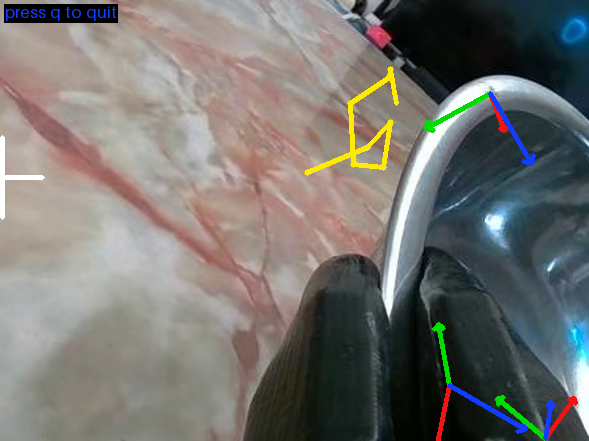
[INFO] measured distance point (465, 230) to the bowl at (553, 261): 4.8 centimetres.
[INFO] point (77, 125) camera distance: 28.4 centimetres.
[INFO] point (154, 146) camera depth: 31.0 centimetres.
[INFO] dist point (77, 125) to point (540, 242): 23.0 centimetres.
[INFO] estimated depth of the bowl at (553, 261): 18.9 centimetres.
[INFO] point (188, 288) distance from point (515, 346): 19.7 centimetres.
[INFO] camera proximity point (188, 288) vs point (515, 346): Point (515, 346).
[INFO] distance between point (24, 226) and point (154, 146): 10.4 centimetres.
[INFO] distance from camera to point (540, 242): 18.4 centimetres.
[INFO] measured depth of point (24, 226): 22.0 centimetres.
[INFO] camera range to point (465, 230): 16.7 centimetres.
